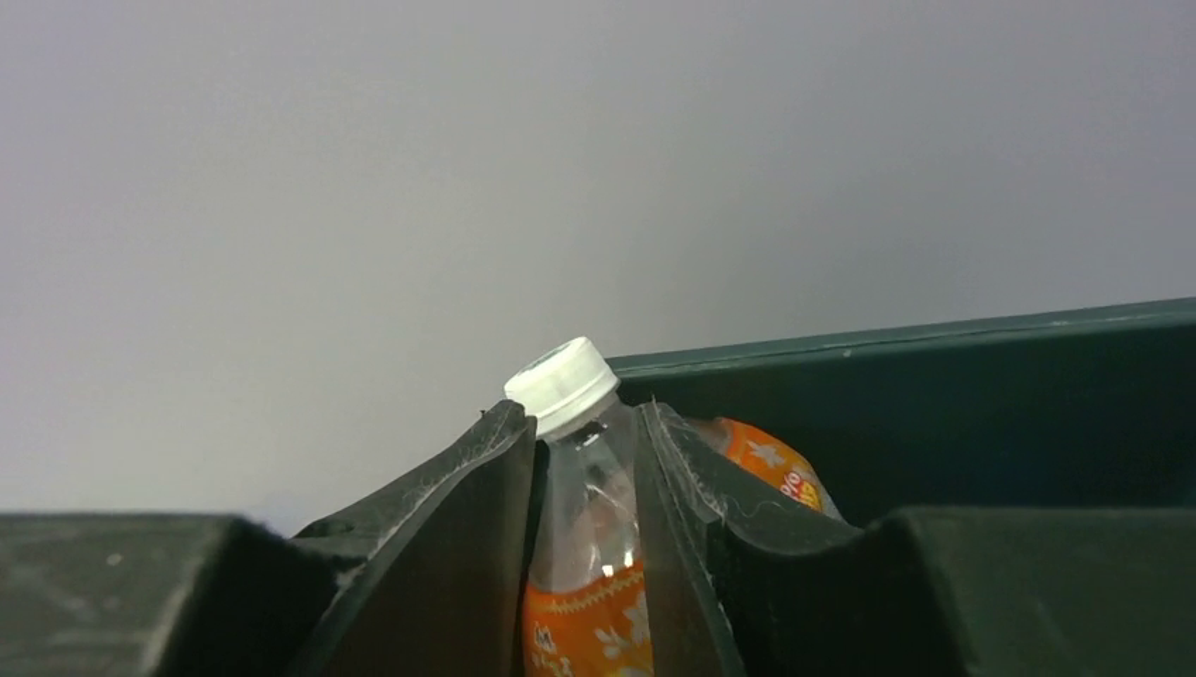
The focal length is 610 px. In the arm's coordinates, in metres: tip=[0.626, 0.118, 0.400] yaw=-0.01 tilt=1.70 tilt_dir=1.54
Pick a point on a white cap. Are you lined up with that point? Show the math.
White cap: at (562, 384)
Where the gripper would land if it went straight down: (581, 412)
Gap right in the picture ≈ 0.000 m
Gap up in the picture ≈ -0.008 m (as if seen from straight overhead; perspective puts the point's pixel above the landing spot)
Picture right, in the arm's axes = (cos(yaw), sin(yaw)) = (cos(-0.01), sin(-0.01)) = (1.000, -0.010)
Picture up, in the arm's axes = (-sin(yaw), cos(yaw)) = (0.010, 1.000)
Move = gap right × picture right + gap up × picture up = 0.000 × (1.000, -0.010) + (-0.008) × (0.010, 1.000) = (0.000, -0.008) m
Goal = tip + move = (0.626, 0.118) + (0.000, -0.008) = (0.626, 0.110) m
Length of the move = √(0.000² + (-0.008)²) = 0.008 m
Lined up (within 0.02 m)? 0.008 < 0.02, so yes
